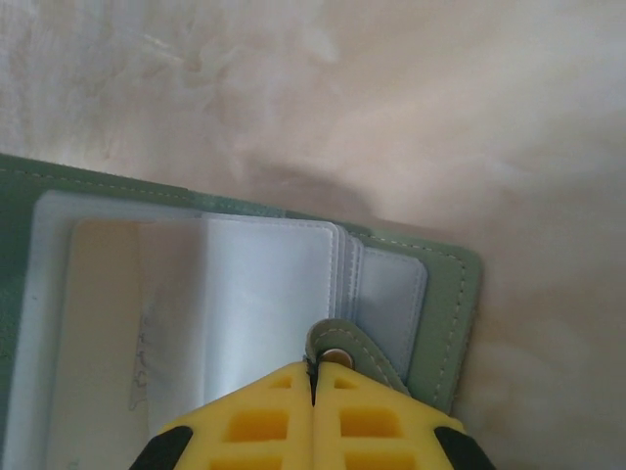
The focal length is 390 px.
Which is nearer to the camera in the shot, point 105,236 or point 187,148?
point 105,236

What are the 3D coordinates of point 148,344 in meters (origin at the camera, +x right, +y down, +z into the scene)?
(-0.051, 0.033, 0.119)

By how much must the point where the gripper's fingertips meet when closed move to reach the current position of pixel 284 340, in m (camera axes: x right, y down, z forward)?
(-0.009, -0.007, 0.015)

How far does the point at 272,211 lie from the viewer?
4.69 inches

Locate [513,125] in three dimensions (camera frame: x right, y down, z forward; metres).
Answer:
(0.042, -0.024, 0.081)

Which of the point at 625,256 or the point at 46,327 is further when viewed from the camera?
the point at 46,327

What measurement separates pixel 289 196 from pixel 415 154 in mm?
43

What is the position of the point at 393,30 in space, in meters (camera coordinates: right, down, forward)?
(0.021, -0.054, 0.100)

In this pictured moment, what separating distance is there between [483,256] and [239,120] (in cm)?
9.6

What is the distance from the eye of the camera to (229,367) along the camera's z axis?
11.8 centimetres

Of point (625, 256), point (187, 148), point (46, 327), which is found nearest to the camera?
point (625, 256)

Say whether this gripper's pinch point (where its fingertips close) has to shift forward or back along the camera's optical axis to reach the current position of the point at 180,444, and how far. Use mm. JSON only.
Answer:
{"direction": "back", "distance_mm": 34}

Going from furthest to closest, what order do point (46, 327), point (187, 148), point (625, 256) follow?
point (187, 148)
point (46, 327)
point (625, 256)

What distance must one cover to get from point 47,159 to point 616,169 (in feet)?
1.064

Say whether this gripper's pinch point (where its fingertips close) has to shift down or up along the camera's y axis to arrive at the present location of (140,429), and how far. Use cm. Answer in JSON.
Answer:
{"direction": "down", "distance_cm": 2.5}

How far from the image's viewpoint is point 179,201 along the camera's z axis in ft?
0.380

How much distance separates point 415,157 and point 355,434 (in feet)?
0.209

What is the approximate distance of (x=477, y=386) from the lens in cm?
8.4

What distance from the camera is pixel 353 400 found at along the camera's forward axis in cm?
7.2

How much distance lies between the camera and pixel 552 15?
0.253 feet

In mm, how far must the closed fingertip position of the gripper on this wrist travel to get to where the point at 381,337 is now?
20

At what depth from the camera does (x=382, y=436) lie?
0.071m

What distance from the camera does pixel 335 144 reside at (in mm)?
111

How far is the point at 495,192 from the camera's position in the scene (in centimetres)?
8.3

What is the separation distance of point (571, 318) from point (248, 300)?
79mm

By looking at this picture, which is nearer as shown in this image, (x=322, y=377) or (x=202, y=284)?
(x=322, y=377)
